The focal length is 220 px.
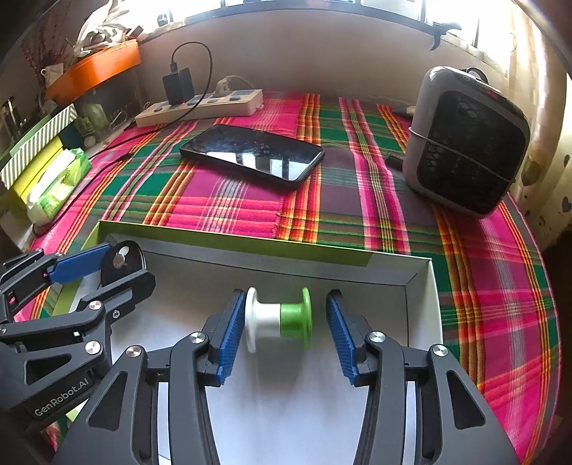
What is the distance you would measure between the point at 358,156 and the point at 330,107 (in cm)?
16.5

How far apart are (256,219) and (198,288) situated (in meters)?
0.070

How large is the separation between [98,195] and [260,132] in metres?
0.229

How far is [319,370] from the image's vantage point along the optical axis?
0.106 meters

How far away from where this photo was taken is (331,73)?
341mm

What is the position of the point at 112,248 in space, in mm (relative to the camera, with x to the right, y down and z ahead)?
(-124, 6, 124)

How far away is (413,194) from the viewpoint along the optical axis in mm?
189

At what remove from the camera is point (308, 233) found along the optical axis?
0.163 meters

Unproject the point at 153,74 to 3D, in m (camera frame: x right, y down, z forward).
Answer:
(-0.328, -0.413, 0.359)

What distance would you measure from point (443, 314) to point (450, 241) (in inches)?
2.82

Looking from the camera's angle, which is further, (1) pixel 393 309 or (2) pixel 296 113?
(2) pixel 296 113

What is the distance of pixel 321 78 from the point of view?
355 mm

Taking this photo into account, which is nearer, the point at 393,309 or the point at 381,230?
the point at 393,309

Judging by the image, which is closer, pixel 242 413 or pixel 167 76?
pixel 242 413

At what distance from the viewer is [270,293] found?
134mm

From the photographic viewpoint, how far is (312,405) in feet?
0.308

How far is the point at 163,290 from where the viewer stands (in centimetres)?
13.5
